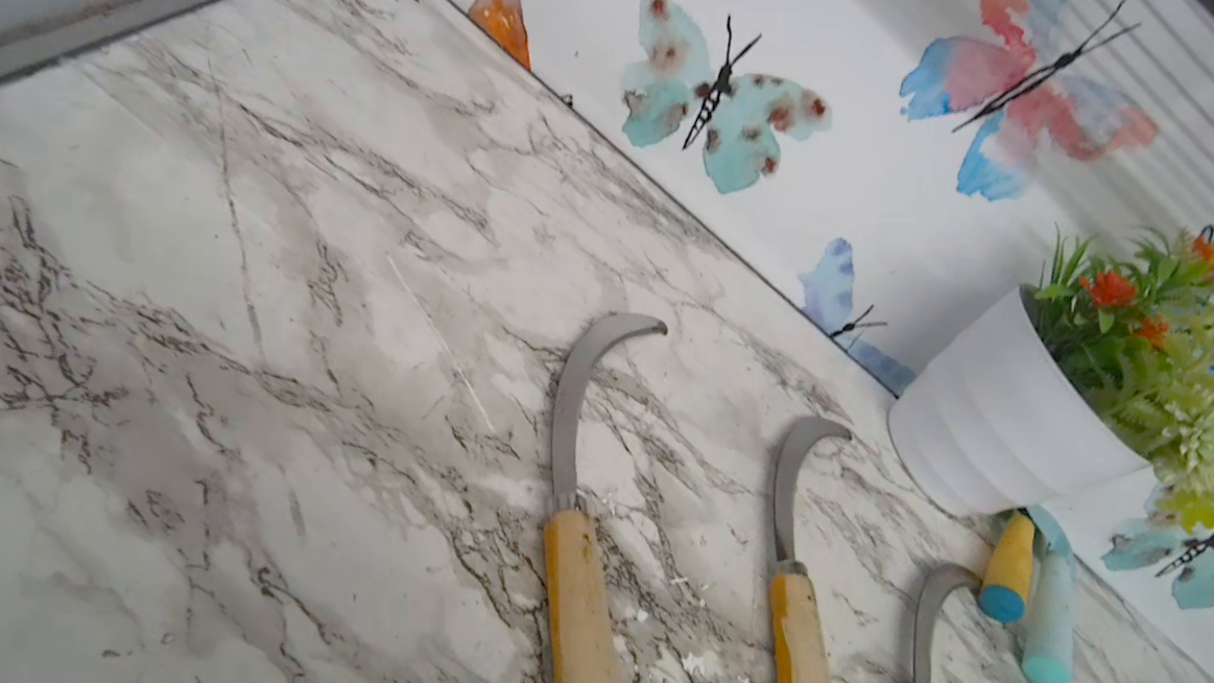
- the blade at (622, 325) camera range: 15.2 in.
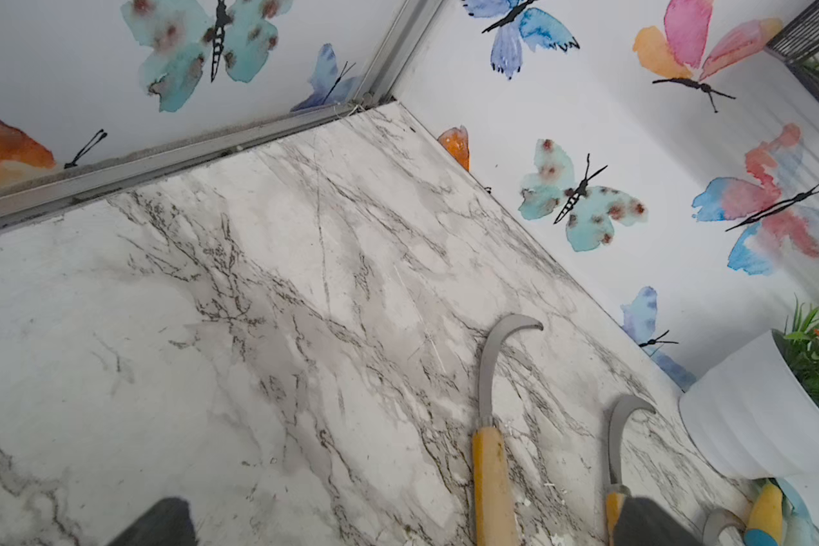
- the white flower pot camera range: 15.7 in.
